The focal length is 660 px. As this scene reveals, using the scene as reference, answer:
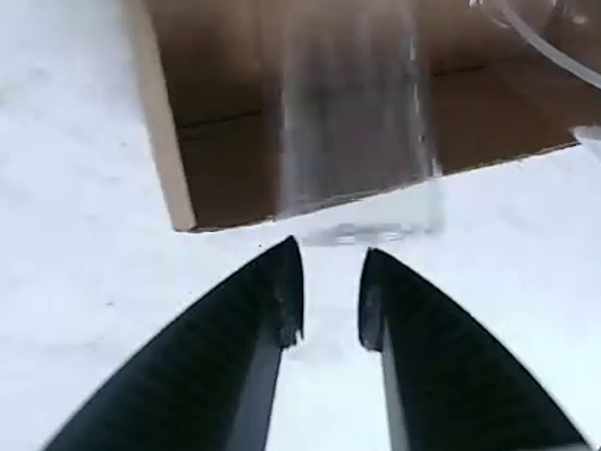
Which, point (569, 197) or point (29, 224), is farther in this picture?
point (569, 197)

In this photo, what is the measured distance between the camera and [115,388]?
3.87 inches

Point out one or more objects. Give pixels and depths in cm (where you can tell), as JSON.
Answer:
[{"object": "table", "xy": [21, 215], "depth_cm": 20.6}, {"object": "clear bottle", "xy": [355, 83]}, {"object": "cardboard box", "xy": [222, 142], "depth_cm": 20.5}]

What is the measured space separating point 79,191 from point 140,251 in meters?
0.03

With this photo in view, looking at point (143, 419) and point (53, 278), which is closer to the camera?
point (143, 419)

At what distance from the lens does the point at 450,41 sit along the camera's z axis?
8.78 inches

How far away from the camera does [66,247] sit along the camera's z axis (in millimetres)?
218

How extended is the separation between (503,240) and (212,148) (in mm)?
150

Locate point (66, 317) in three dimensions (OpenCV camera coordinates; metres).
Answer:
(-0.078, 0.031, 0.233)

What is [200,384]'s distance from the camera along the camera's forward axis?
0.10 meters

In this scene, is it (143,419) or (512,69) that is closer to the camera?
(143,419)

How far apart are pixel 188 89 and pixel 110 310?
3.34 inches

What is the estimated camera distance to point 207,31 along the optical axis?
0.19 m

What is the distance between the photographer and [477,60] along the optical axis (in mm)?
232

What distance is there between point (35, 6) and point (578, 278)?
27.2 centimetres

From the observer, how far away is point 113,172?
20.9 centimetres

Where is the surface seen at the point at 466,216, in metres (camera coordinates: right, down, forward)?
(0.070, -0.004, 0.274)

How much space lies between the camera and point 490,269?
0.30m
